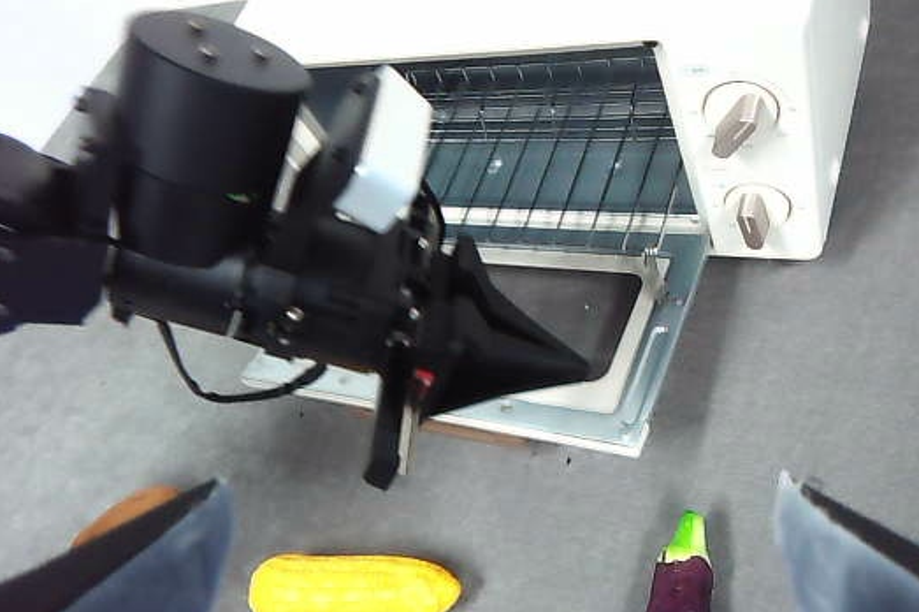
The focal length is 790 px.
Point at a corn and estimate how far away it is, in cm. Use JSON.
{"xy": [299, 593], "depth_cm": 46.0}
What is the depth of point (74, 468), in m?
0.638
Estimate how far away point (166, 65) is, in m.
0.239
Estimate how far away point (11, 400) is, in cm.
71.0
